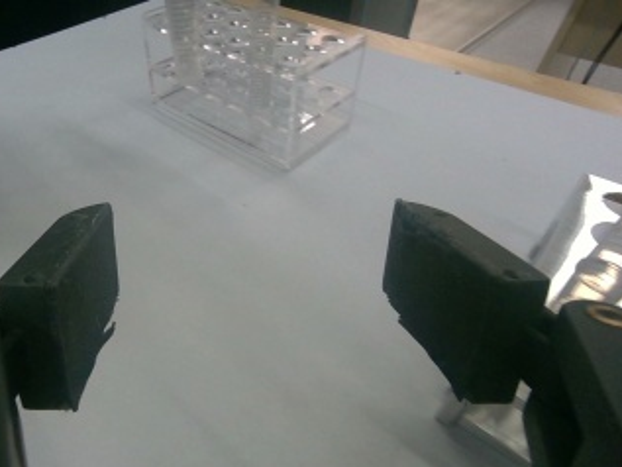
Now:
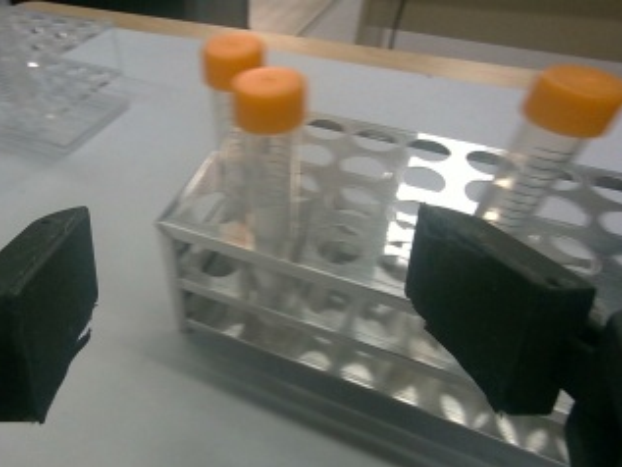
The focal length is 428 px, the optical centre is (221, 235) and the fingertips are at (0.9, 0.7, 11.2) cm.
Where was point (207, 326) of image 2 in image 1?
[476, 423]
